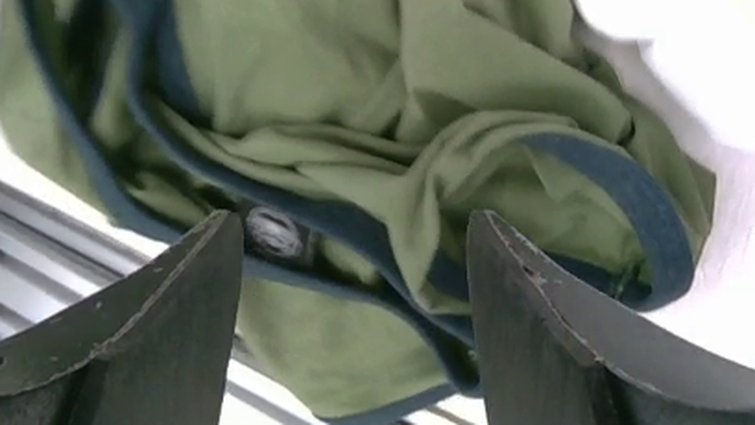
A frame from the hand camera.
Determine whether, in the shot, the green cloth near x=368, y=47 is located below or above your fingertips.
above

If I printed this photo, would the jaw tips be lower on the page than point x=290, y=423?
no

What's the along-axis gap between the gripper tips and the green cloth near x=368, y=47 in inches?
5.1 inches

